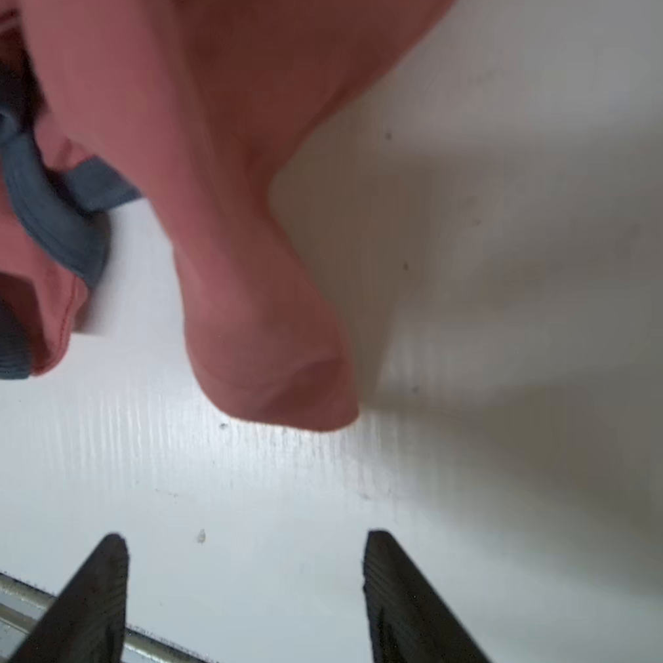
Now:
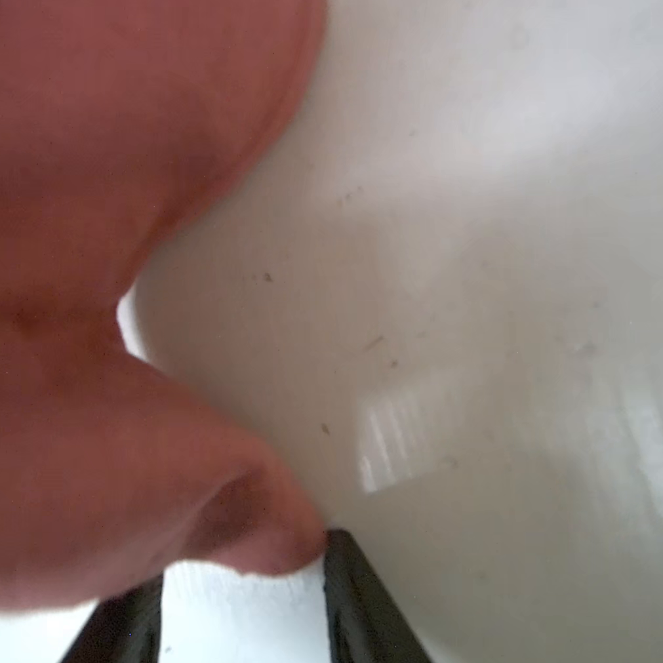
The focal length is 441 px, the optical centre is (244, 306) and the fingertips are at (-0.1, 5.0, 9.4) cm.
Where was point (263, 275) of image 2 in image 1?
[386, 133]
